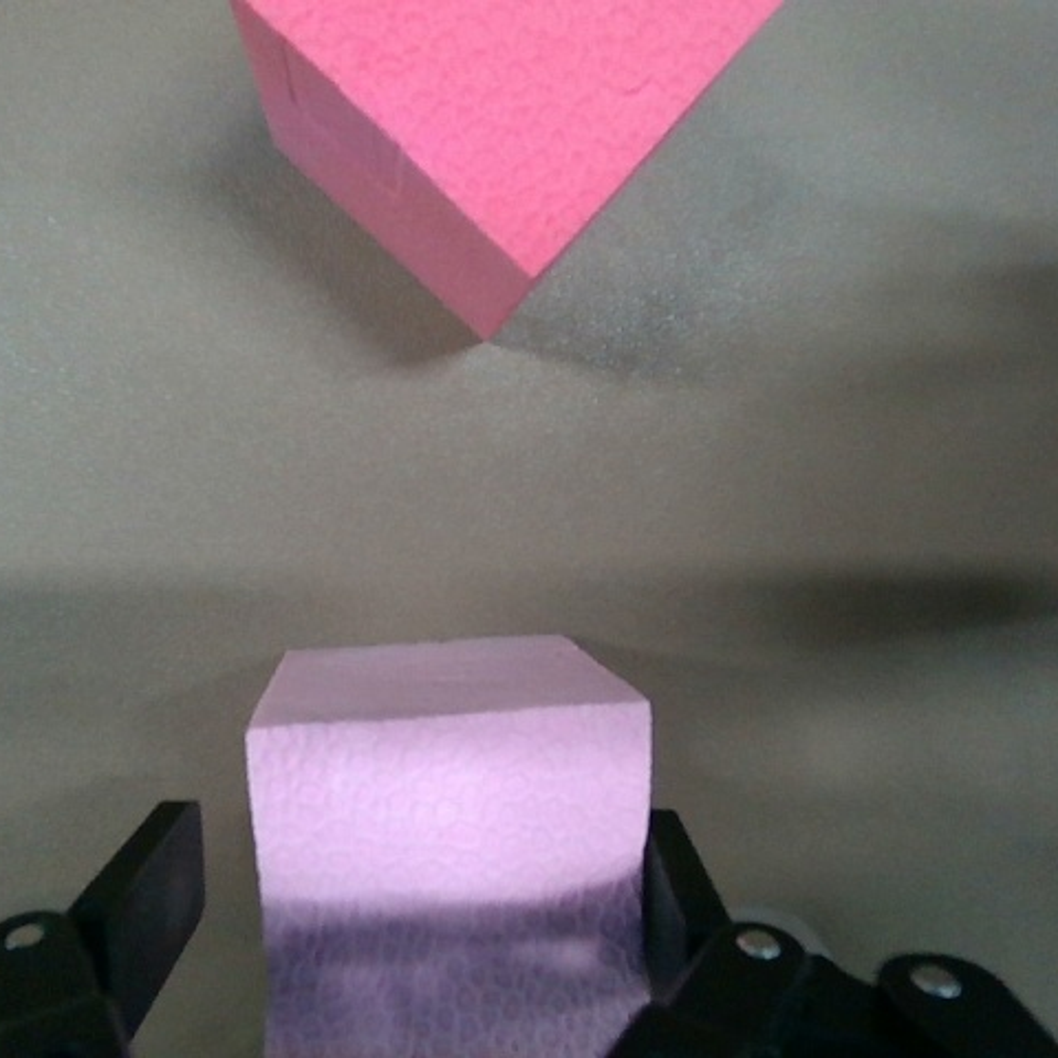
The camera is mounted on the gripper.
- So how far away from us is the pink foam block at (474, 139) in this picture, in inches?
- It's roughly 5 inches from the lens.
